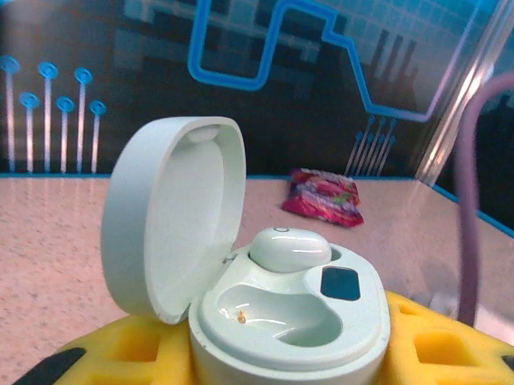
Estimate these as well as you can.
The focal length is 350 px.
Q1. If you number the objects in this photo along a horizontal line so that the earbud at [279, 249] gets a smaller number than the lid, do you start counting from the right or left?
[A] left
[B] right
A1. [B] right

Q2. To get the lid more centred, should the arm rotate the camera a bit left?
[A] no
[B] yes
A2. [B] yes

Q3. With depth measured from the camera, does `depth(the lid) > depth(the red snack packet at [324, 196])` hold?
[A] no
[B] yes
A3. [A] no

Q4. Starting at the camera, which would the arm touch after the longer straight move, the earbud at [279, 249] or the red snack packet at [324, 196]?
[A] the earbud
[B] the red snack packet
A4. [B] the red snack packet

